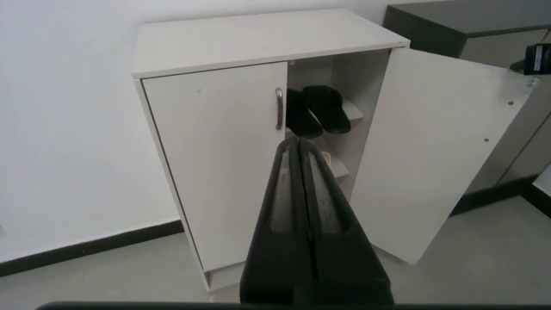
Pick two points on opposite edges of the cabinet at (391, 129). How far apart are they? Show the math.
Physical size ≈ 63.9 cm
Edge pixels: (160, 159), (516, 113)
Apparent size = √((516 − 160)² + (159 − 113)²) = 359 px
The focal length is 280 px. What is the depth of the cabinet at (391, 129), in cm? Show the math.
Depth = focal length × physical size ÷ apparent size = 280 × 63.9 ÷ 359 = 49.8 cm
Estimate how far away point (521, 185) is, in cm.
118.2
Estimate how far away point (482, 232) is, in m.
1.085
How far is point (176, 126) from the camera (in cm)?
45.7
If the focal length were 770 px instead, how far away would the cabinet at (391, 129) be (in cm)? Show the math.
Depth = focal length × physical size ÷ apparent size = 770 × 63.9 ÷ 359 = 137.1 cm
